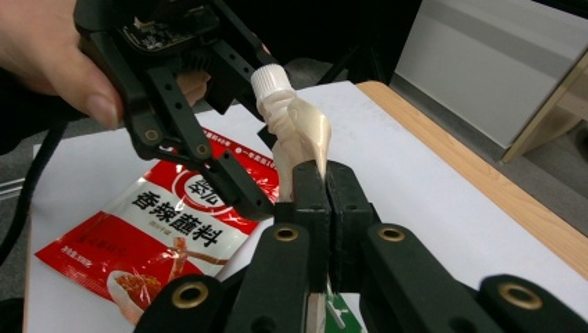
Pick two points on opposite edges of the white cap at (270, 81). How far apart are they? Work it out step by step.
True span ~ 1.7 cm
Edges: (254, 88), (286, 76)
Span in pixels = sqrt((286 - 254)**2 + (88 - 76)**2) = 34 px
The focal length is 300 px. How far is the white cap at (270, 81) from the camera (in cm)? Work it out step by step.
Distance = focal length * true span / span in pixels = 300 * 1.7 / 34 = 15.0 cm
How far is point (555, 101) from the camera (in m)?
1.132
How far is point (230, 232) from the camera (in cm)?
31.8
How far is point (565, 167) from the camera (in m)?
1.380
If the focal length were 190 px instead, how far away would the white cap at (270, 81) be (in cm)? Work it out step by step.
Distance = focal length * true span / span in pixels = 190 * 1.7 / 34 = 9.5 cm
